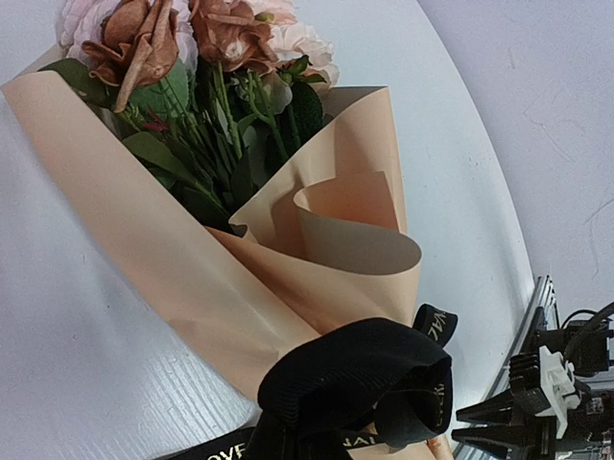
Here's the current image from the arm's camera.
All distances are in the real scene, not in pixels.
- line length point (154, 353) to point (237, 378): 5 cm
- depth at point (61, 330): 13 cm
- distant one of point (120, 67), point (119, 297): point (119, 297)
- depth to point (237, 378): 14 cm
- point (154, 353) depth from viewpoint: 15 cm
